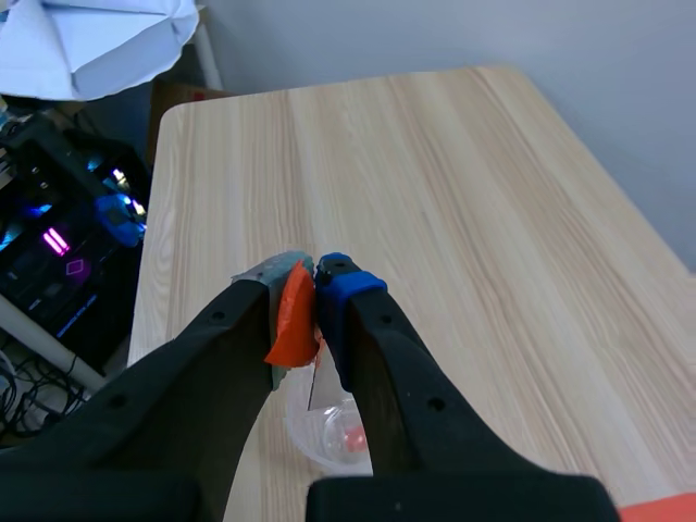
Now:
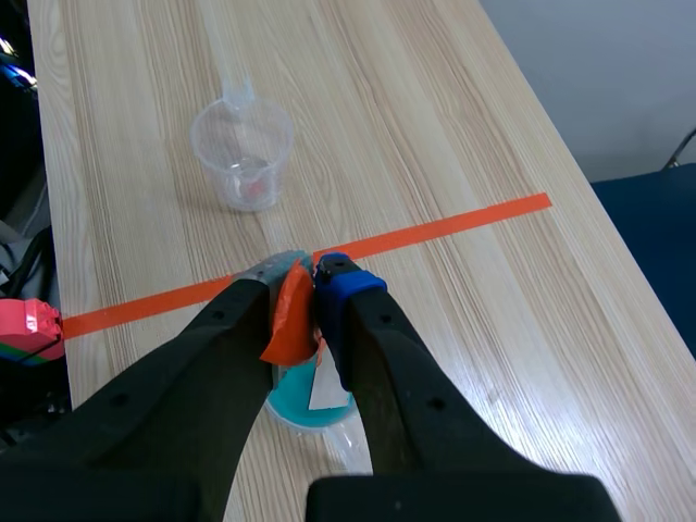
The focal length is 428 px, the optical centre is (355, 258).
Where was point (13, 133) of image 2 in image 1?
[129, 284]
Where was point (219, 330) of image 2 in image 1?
on the gripper
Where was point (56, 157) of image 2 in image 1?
hidden
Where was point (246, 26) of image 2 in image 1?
[355, 226]
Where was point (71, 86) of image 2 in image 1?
[168, 294]
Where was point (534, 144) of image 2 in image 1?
out of view
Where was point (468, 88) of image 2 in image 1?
[624, 303]
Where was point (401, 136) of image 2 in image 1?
[542, 370]
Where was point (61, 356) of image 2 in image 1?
out of view
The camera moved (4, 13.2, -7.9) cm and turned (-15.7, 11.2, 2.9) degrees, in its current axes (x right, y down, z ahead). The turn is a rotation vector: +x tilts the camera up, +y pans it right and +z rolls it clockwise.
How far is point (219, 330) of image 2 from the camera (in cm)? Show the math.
Match in image 1: it moves with the camera, so can't triangulate
Depth ≈ 8.4 cm
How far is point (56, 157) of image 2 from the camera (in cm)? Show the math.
Match in image 1: hidden, so can't triangulate
Depth ≈ 45.5 cm
